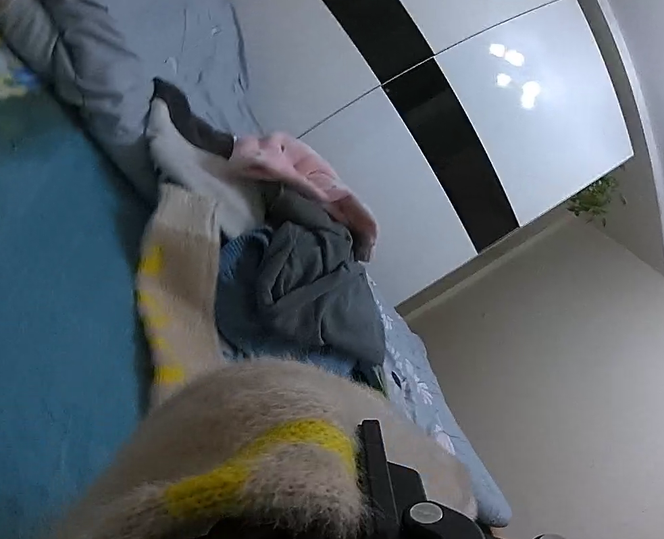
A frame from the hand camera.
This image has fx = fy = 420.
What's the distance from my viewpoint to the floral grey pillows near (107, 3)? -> About 43.4 cm.
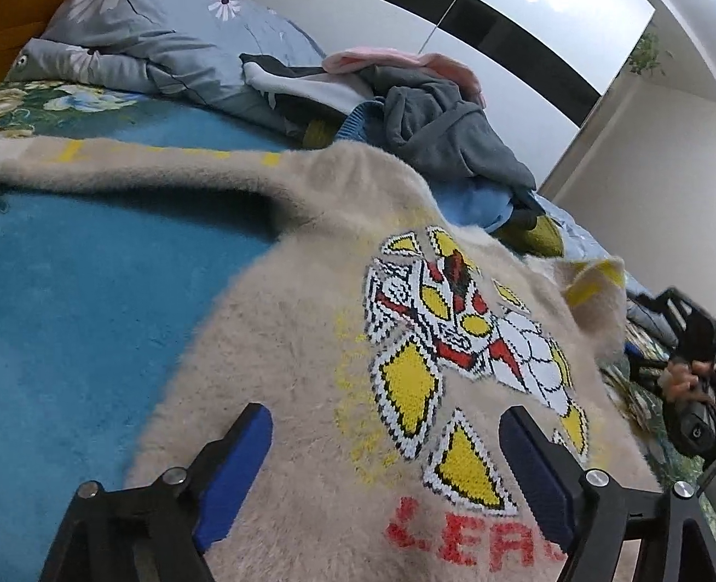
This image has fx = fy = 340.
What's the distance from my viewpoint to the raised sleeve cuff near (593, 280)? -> About 35.8 cm.
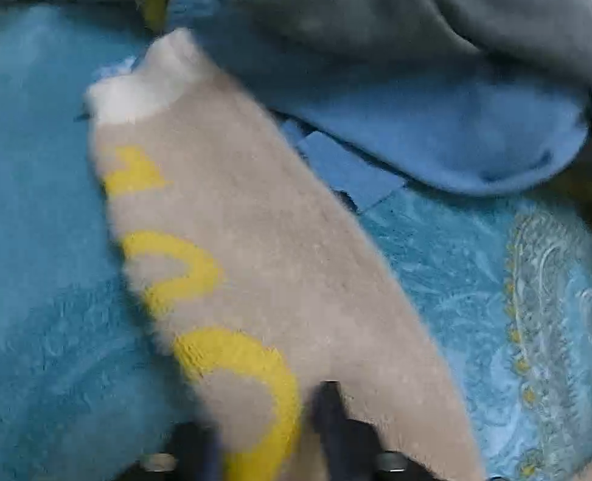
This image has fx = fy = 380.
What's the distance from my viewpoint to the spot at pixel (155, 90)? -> About 20.3 cm.
